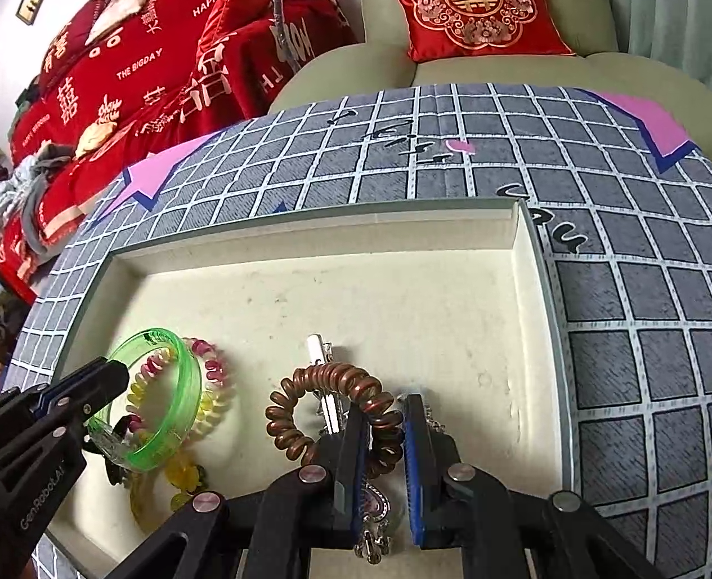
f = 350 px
pixel 653,423 distance from viewpoint: 102 mm
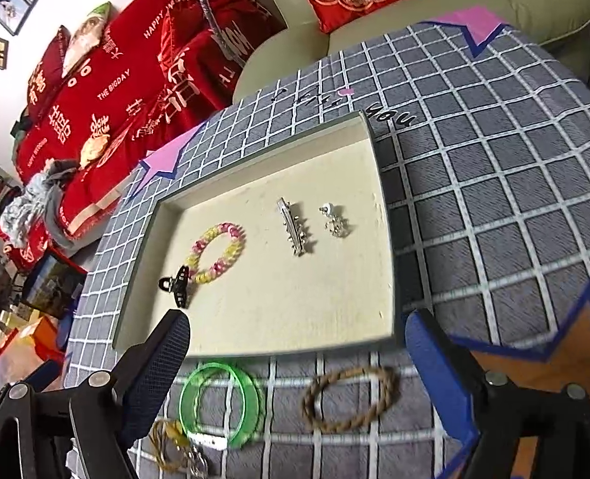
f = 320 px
pixel 103,329 distance from viewpoint: 381 mm
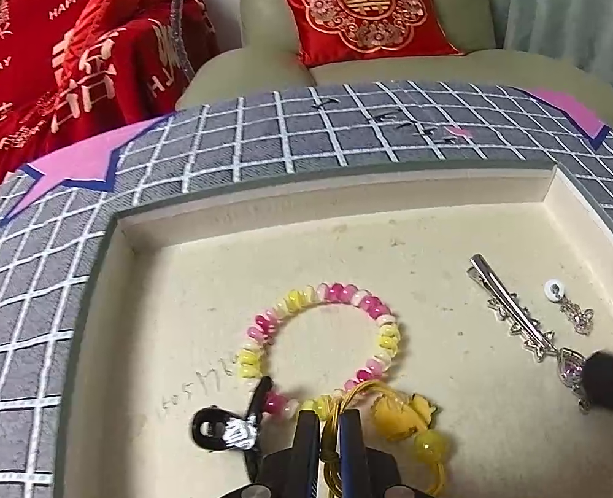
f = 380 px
pixel 253,67 distance from viewpoint: 666 mm
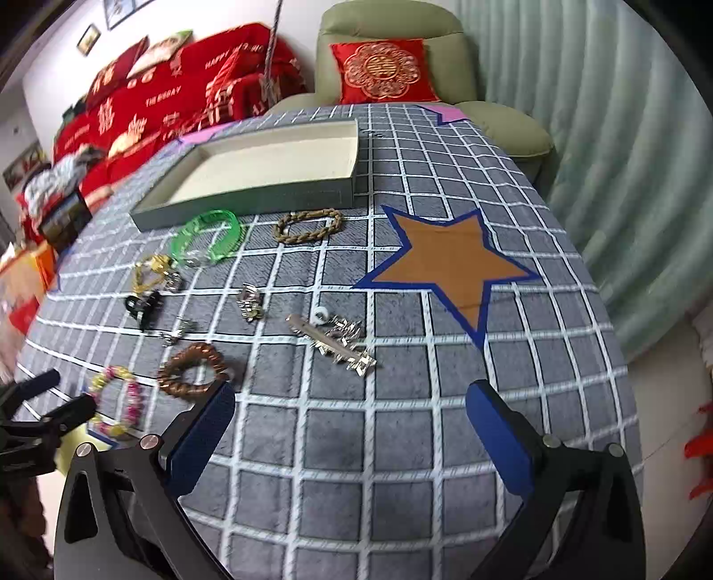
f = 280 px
pixel 334,340 distance from viewpoint: 173 mm
